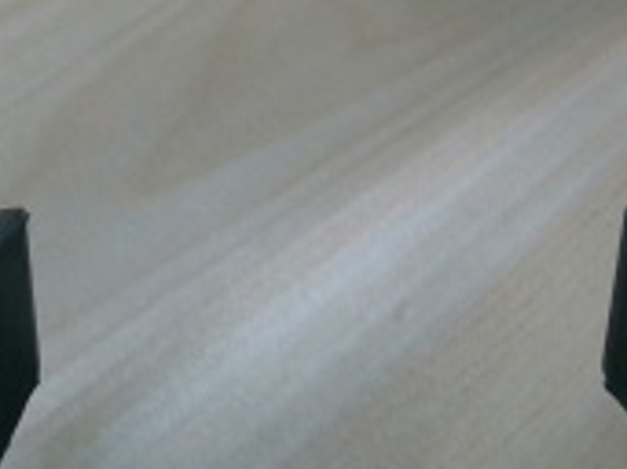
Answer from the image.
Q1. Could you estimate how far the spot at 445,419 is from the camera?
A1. Around 129 mm.

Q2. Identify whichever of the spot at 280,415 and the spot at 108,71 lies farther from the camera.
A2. My answer is the spot at 108,71.

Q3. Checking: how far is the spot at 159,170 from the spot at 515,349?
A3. roughly 70 mm

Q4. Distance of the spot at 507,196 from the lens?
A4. Approximately 153 mm.

